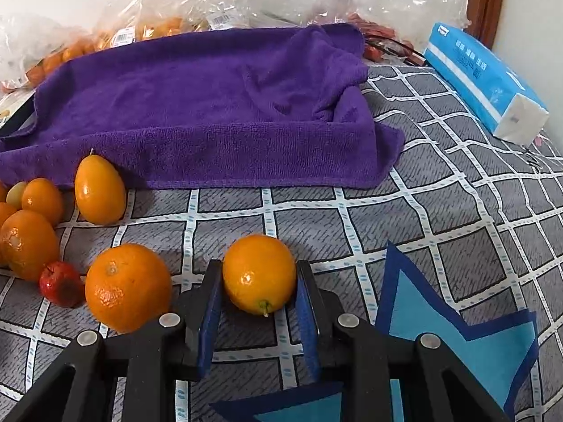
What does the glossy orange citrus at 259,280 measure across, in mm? 29 millimeters
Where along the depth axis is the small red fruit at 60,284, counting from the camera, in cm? 10.5 centimeters
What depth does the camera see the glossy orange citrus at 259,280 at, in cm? 9.8 centimeters
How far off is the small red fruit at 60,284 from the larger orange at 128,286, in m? 0.049 meters
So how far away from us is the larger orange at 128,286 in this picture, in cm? 9.4 centimeters
